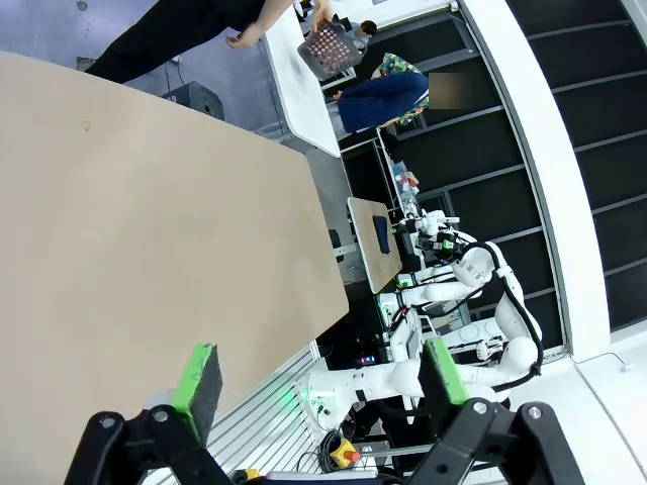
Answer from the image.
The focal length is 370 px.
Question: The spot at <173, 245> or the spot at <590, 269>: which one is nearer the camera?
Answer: The spot at <173, 245>.

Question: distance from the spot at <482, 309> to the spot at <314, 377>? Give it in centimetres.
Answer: 363.9 centimeters.

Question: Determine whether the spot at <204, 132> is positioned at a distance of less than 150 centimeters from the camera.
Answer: Yes.

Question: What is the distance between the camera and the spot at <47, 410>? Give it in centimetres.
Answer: 29.9 centimeters.

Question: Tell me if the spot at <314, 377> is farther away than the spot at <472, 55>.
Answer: No.

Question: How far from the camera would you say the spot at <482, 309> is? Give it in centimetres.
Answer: 417.5 centimeters.

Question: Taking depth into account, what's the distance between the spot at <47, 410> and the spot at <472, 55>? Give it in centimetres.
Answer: 504.8 centimeters.

